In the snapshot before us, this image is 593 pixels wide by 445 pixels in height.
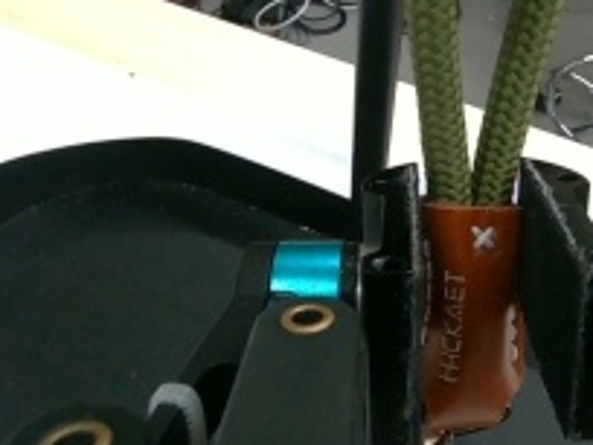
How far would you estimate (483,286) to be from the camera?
92 millimetres

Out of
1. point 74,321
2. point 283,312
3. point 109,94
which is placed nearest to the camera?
point 283,312

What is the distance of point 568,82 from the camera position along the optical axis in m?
1.345

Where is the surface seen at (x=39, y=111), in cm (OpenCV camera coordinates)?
(-12.1, -5.4, 32.5)

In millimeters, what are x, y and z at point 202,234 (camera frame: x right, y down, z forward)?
(-38, 5, 278)

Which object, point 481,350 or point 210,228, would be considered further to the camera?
point 210,228

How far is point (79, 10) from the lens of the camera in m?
0.381

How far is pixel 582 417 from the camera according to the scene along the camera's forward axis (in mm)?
76

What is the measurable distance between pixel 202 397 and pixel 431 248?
3.9cm

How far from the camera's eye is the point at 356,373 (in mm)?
61

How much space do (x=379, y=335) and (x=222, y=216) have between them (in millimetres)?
208

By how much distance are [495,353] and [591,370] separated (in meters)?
0.022

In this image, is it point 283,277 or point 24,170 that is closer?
point 283,277

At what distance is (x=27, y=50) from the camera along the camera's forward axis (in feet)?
1.158

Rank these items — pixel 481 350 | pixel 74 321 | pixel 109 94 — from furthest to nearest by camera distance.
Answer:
pixel 109 94
pixel 74 321
pixel 481 350

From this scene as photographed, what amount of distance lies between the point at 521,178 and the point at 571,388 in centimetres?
3.3

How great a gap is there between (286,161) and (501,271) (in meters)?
0.221

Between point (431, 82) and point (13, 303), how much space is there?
221 millimetres

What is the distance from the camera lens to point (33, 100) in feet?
1.082

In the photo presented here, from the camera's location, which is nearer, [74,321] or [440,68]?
[440,68]

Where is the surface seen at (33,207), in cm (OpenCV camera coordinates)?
(-10.7, -0.7, 28.4)

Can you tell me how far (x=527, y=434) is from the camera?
22.4 centimetres

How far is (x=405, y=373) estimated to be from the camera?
79 mm
